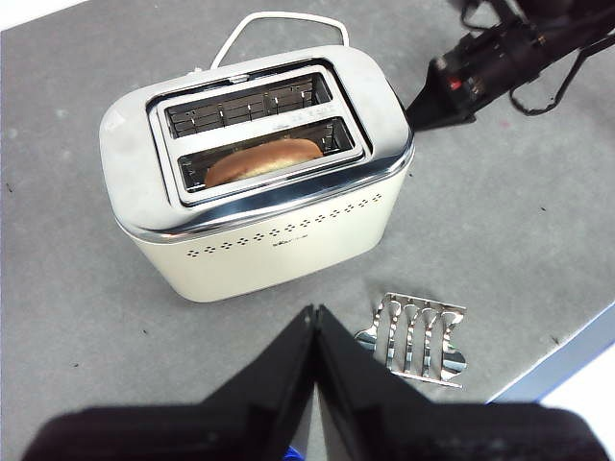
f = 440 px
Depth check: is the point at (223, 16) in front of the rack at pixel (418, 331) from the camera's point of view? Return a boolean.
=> false
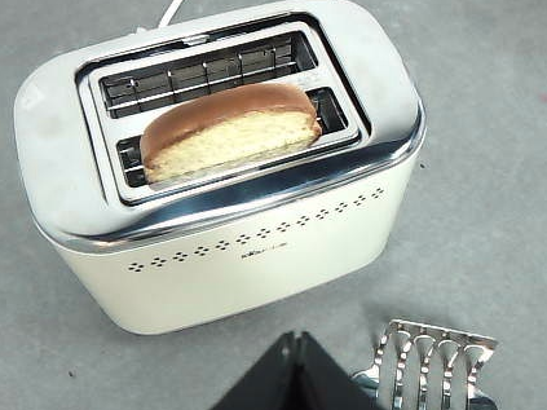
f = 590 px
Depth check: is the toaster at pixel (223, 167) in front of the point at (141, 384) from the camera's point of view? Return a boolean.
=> true
